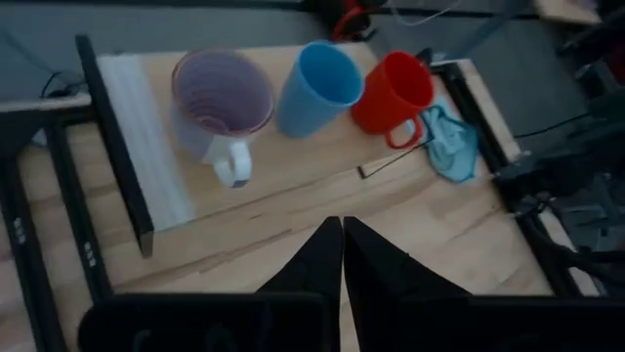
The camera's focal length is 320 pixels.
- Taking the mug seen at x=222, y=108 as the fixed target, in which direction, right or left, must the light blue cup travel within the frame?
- Left.
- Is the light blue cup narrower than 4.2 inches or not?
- Yes.
